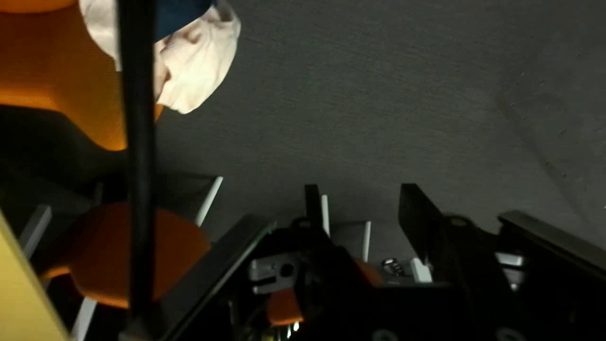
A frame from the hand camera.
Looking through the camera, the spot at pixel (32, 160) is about 170cm away.
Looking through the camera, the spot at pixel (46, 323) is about 123cm away.
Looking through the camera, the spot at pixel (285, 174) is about 178cm away.
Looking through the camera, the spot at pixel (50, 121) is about 155cm away.
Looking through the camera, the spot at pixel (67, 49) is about 63cm away.
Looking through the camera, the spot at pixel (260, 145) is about 165cm away.
